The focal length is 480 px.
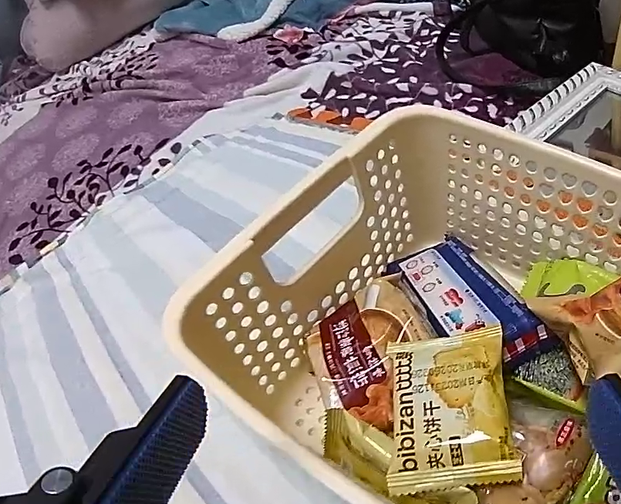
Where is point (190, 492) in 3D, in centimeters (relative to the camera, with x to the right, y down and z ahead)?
(-7.4, 13.6, 24.3)

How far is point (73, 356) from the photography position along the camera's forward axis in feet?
1.129

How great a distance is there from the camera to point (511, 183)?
243 millimetres

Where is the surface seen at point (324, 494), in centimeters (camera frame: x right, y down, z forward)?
(0.3, 12.7, 22.6)

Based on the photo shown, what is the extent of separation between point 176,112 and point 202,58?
0.640 ft

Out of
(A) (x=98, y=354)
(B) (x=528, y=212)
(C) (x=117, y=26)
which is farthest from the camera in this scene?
(C) (x=117, y=26)

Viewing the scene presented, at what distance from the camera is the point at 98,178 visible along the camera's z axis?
667 millimetres

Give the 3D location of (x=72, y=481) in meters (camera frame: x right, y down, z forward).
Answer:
(-0.045, 0.040, 0.071)

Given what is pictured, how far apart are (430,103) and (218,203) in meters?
0.353

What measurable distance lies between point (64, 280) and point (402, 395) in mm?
371

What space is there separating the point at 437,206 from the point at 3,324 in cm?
43.2

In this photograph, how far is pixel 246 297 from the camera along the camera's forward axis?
8.83 inches

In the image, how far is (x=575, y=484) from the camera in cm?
15.8

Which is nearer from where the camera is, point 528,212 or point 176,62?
point 528,212

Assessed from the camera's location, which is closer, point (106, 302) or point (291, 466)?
point (291, 466)

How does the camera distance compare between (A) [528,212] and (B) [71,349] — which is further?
(B) [71,349]

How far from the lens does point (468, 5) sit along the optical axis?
2.252 feet

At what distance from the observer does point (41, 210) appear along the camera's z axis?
0.652 meters

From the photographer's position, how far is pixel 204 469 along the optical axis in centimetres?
25.1

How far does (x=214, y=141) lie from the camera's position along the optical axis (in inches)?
24.57

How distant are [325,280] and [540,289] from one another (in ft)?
0.389

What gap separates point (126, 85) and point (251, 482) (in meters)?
0.828

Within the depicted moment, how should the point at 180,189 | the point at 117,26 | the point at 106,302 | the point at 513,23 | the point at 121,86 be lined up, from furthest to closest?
the point at 117,26, the point at 121,86, the point at 513,23, the point at 180,189, the point at 106,302
